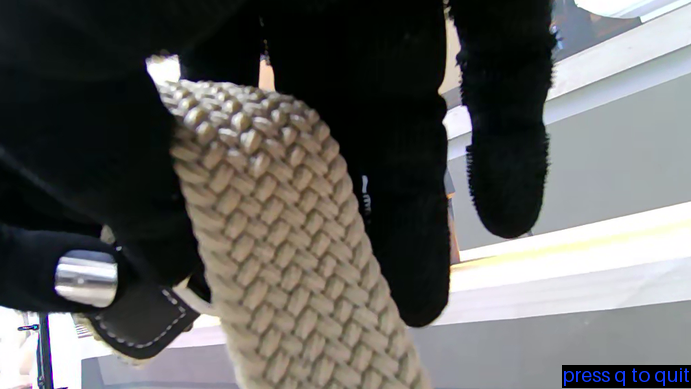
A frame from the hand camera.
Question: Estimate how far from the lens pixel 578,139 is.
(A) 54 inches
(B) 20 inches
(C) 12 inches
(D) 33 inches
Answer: C

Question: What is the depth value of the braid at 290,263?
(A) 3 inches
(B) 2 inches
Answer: A

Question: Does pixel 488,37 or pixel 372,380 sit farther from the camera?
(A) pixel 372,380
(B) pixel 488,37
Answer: B

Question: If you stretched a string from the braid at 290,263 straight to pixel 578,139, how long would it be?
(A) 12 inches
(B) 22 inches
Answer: A

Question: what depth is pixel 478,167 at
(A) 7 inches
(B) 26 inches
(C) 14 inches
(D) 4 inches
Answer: D

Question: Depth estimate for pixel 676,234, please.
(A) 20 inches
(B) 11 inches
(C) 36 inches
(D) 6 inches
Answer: B

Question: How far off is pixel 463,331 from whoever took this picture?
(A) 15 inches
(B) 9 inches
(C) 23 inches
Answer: A

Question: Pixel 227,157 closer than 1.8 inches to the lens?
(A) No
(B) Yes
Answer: A

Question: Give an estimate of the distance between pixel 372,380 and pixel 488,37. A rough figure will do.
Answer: 3 inches

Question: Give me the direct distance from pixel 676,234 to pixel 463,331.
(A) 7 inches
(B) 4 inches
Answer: A

